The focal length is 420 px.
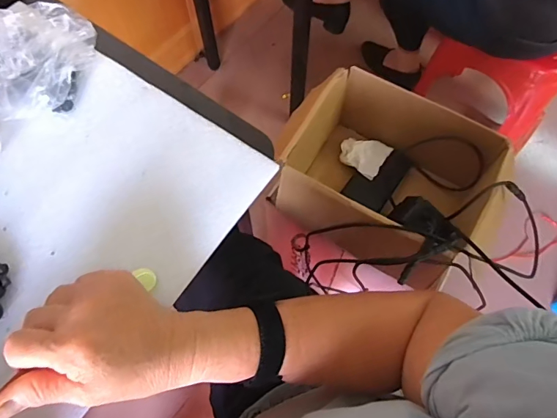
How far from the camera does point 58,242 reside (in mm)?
374

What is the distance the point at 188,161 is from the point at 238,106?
959mm

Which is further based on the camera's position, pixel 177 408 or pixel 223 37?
pixel 223 37

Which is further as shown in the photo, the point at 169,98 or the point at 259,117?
the point at 259,117

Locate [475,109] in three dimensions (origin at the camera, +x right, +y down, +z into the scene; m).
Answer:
(0.616, -0.311, 1.321)

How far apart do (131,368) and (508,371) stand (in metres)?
0.234

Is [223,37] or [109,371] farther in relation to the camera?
[223,37]

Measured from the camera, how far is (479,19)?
82.4 centimetres

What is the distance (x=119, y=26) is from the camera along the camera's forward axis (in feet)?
3.709

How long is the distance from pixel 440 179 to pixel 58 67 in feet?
2.037

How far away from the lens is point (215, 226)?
0.389m

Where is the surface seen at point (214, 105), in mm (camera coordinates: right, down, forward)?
(-67, -107, 439)

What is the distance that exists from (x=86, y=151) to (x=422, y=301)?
0.347 m

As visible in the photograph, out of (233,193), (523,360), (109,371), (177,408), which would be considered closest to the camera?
(523,360)

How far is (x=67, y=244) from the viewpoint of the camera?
0.375 metres

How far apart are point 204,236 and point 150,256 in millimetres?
50

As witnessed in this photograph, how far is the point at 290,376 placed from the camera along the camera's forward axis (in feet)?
1.148

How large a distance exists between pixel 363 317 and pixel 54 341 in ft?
0.784

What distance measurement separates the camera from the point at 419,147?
2.415ft

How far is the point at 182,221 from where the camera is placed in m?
0.392

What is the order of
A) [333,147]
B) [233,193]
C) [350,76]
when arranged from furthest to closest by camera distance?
[333,147] → [350,76] → [233,193]

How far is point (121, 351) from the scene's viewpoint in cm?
28.3

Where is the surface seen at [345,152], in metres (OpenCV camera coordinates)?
(0.118, -0.100, 0.744)
